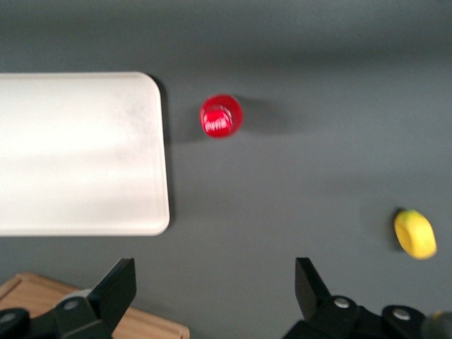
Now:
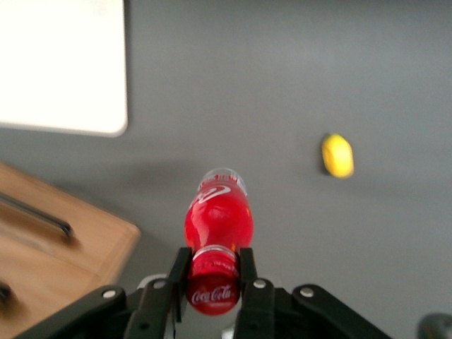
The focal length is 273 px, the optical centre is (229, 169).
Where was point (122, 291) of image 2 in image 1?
on the gripper
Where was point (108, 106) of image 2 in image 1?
[148, 206]
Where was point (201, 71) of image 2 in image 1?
[250, 158]
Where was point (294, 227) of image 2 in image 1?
hidden
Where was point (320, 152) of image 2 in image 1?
[393, 229]
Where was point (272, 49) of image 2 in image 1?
[328, 126]
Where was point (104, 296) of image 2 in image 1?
on the gripper
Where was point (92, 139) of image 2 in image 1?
[131, 241]
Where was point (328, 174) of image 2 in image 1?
[401, 250]
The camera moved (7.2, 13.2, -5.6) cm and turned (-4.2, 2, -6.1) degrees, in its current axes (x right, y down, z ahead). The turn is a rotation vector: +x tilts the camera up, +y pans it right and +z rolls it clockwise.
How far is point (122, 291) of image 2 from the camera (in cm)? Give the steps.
In image 1: it moves with the camera, so can't triangulate
Estimated depth ~ 10.5 cm
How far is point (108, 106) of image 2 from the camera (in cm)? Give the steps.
In image 1: (148, 206)
Lens distortion: small
With the camera's turn undone = (148, 206) rotated by (4.2, -2, 6.1) degrees = (136, 177)
Parallax in y = 177 - 106 = 71 px
Pixels from centre = 177 - 169 = 8 px
Depth = (focal length * move down - pixels from centre * move ahead) / parallax = (273 * 13.2 - 8 * (-5.6)) / 71 = (3603.6 - (-44.8)) / 71 = 3648.4 / 71 = 51.4 cm
